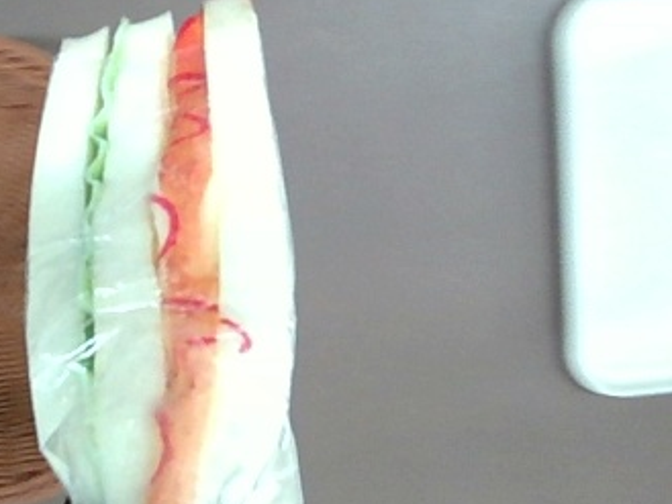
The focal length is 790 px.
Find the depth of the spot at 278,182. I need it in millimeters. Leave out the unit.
159
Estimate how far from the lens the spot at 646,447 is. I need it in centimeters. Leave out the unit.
58.0
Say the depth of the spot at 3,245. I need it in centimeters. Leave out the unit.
48.8
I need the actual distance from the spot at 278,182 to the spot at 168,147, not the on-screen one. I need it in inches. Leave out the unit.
0.9
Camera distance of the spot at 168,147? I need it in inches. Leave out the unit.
6.2
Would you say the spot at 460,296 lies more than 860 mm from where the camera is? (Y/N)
N
